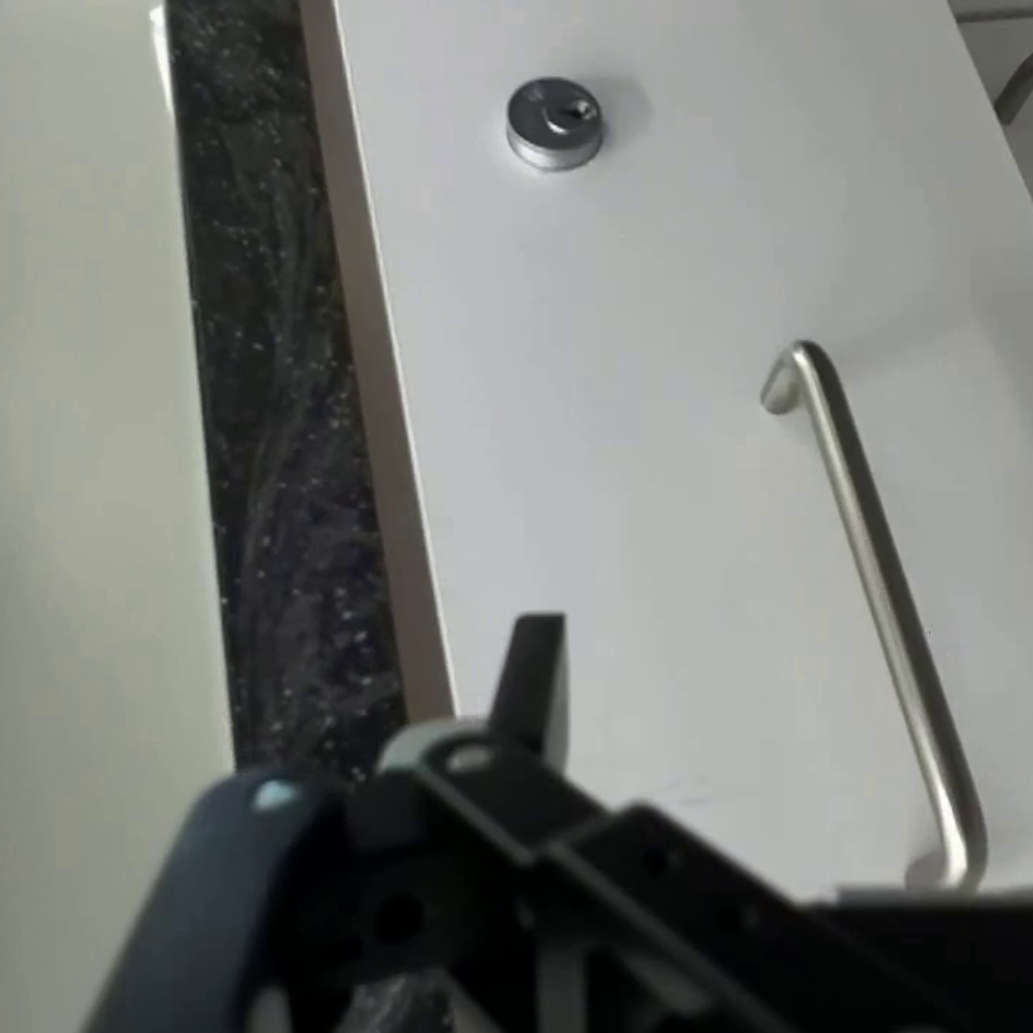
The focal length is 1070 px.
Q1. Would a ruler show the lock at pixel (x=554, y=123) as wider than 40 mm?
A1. nope

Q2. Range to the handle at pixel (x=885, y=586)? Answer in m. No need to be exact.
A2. 0.19 m

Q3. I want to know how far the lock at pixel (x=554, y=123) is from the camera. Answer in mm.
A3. 247 mm

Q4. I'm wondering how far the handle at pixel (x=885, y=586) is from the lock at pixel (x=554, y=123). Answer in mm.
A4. 135 mm

